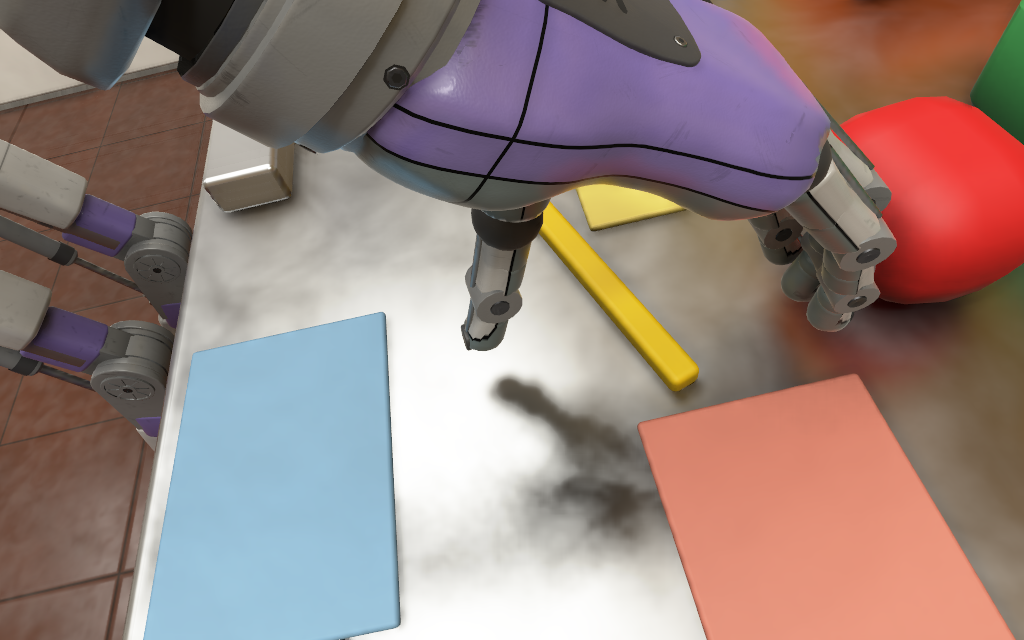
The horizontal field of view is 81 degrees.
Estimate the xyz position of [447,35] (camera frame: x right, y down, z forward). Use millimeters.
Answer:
(-10, -45, 95)

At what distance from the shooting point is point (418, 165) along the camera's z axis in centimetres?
10.5

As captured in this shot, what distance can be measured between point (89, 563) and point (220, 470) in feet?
3.89

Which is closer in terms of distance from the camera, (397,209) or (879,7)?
(397,209)

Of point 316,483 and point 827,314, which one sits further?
point 316,483

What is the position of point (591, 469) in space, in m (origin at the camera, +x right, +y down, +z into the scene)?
(0.029, 0.055, 0.220)

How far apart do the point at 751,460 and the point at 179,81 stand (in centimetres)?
236.0

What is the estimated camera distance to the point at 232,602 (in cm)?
20.8

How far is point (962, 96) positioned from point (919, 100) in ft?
0.36

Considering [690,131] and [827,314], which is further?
[827,314]

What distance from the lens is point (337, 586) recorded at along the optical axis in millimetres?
206

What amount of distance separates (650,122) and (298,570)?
0.19 m

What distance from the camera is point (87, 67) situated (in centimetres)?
8.8

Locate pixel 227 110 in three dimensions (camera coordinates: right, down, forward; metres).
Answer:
(-0.045, -0.033, 0.094)

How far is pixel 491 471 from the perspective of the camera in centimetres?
22.5

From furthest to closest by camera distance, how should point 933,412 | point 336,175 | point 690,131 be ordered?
point 336,175 → point 933,412 → point 690,131

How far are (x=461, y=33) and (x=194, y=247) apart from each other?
0.27 m

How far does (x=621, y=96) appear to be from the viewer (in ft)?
0.36

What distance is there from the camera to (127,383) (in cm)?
74.7

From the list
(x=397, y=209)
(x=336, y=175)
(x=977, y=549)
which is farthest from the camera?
(x=336, y=175)

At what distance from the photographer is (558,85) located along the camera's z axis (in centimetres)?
10.4

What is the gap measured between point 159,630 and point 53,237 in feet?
6.23

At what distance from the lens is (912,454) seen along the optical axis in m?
0.21
